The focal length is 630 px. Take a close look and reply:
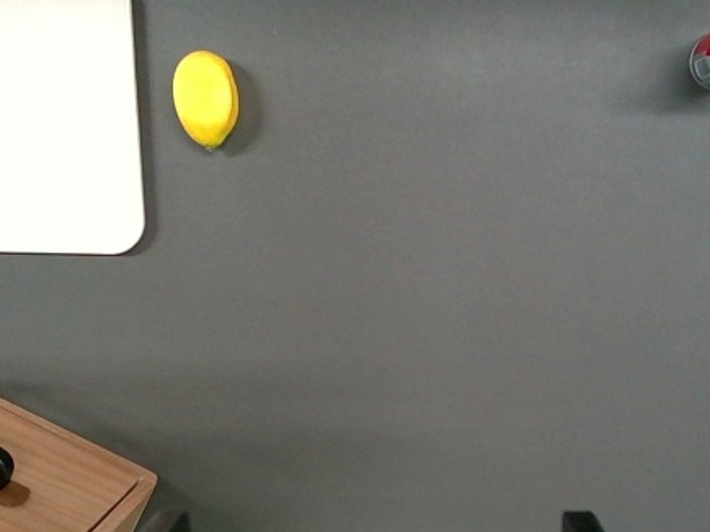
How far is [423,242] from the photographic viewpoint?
63.5 cm

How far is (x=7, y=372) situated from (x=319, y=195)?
383 mm

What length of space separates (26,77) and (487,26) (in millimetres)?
445

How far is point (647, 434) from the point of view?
2.105ft

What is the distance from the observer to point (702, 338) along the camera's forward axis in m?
0.623

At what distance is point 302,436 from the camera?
673mm

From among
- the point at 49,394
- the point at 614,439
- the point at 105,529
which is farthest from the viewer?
the point at 49,394

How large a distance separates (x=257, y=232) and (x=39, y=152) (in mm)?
225

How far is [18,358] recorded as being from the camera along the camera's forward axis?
0.686 m

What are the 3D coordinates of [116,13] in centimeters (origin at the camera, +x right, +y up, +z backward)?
(-22.4, 23.8, -62.9)

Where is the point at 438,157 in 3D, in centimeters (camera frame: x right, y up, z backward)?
(8.3, 10.6, -62.3)

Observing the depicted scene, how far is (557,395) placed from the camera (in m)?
0.644

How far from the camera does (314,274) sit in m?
0.649

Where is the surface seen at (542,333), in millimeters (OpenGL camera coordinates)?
(195, -70, -637)

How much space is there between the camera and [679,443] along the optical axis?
64.0 centimetres

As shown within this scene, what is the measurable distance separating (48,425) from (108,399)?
70 mm

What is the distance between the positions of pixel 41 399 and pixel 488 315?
483 millimetres

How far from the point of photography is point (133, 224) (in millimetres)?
653

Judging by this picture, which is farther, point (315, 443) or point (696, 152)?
point (315, 443)

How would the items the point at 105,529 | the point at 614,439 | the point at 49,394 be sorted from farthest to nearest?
the point at 49,394 → the point at 614,439 → the point at 105,529

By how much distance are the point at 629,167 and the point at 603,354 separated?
0.193 m

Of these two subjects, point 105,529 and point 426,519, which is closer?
point 105,529

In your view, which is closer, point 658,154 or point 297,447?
point 658,154
